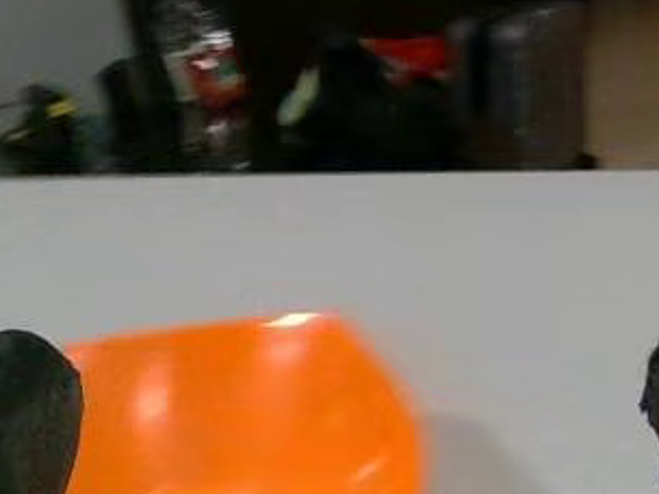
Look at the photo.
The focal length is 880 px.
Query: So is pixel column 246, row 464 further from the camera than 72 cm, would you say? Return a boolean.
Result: false
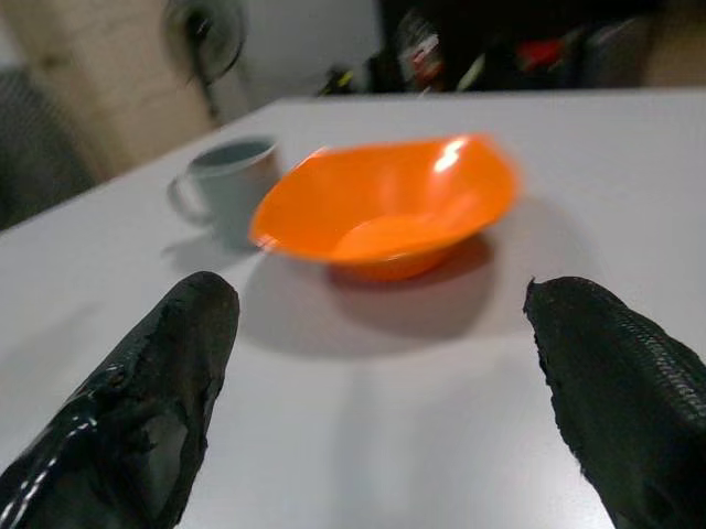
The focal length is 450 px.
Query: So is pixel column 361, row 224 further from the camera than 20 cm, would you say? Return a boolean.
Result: true
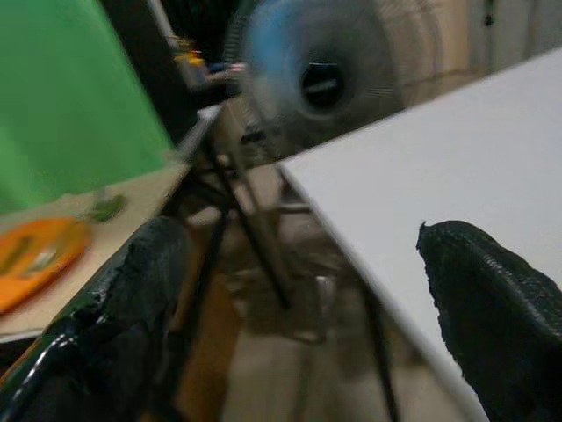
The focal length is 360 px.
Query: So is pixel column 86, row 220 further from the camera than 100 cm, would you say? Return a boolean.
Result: false
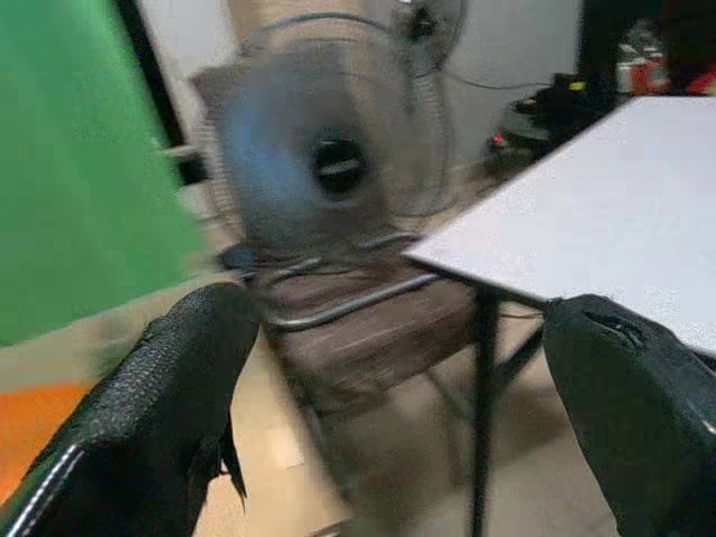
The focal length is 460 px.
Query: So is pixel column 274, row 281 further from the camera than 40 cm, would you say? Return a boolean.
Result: true
